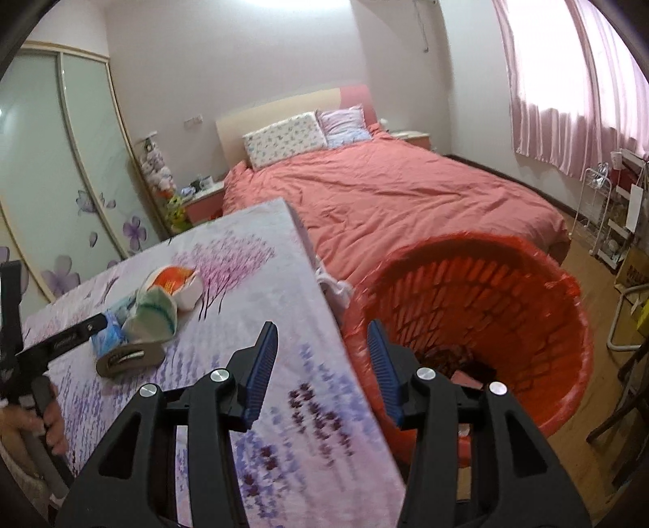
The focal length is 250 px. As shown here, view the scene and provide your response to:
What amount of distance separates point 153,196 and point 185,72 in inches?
49.26

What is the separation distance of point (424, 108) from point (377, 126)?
2.630ft

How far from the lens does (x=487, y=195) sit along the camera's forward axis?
2.844 ft

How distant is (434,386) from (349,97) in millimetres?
2550

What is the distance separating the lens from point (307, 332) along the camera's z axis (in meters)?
0.225

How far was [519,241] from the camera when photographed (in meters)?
0.251

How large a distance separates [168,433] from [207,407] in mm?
21

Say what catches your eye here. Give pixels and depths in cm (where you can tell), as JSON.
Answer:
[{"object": "bed", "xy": [385, 191], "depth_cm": 109.4}, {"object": "orange bin", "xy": [568, 333]}]

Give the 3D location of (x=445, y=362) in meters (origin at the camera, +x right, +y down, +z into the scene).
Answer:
(0.217, 0.174, 0.387)

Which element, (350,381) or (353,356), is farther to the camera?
(353,356)

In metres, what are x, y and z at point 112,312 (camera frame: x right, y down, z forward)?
(-0.321, 0.072, 0.274)

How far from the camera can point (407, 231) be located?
0.762m

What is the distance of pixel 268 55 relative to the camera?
5.431 feet

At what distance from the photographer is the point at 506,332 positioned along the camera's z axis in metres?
0.301

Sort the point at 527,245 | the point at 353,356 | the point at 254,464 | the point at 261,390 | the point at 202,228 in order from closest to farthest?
the point at 261,390, the point at 254,464, the point at 353,356, the point at 527,245, the point at 202,228

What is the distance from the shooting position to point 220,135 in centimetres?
189.2

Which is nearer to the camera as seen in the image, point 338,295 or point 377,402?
point 377,402

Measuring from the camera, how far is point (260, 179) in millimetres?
1655
